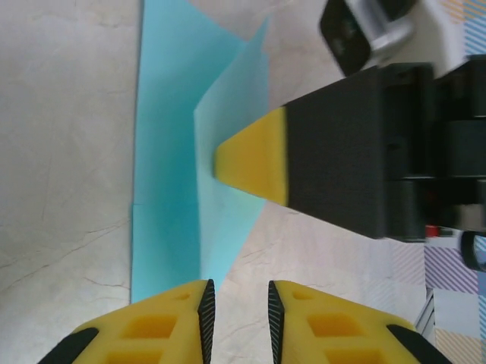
**Calculate the gripper-frame translation, excluding approach, that aligns the gripper with the paper @ 187,51. I need it in centimeters.**
left by 2.7 / up by 6.6

**How far does the arm still need to advance before the fingertips are even with the paper @ 187,51? I need it in centimeters. Leave out the unit.**
10.0

